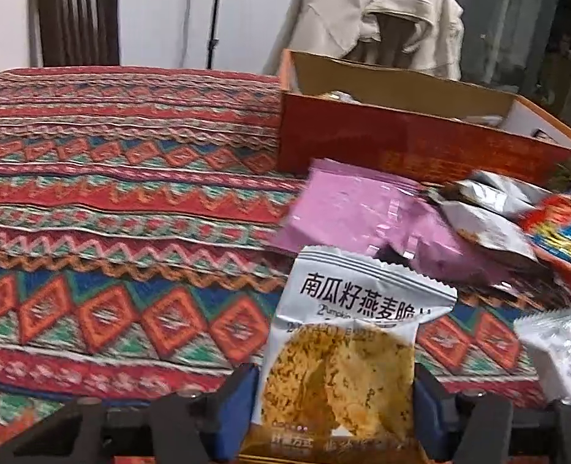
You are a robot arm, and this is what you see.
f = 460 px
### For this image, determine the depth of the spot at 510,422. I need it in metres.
0.079

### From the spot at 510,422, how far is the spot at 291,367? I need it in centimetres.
7.1

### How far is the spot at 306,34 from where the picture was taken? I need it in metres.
1.205

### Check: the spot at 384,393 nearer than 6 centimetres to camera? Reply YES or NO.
NO

